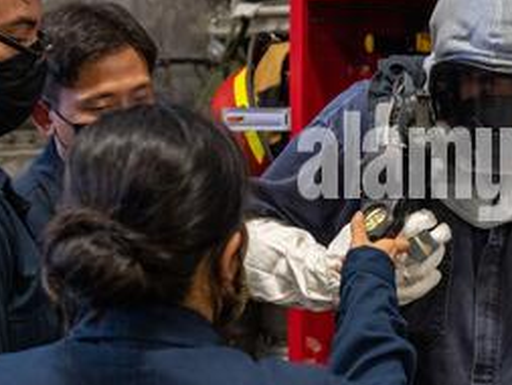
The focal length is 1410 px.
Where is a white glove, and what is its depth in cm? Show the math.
Location: (320, 266)
Endpoints: (245, 268), (444, 256)
Apparent span = sqrt((444 - 245)**2 + (268 - 256)**2) = 199 px
Physical span ~ 33.1 cm
Depth = focal length * physical span / apparent span = 1410 * 33.1 / 199 = 234.5 cm
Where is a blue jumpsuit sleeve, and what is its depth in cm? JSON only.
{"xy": [371, 369], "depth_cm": 192.7}
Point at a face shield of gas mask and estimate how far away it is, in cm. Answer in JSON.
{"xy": [500, 114], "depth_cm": 225.7}
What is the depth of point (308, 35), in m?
3.144
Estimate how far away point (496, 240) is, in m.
2.324
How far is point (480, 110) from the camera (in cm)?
226.8
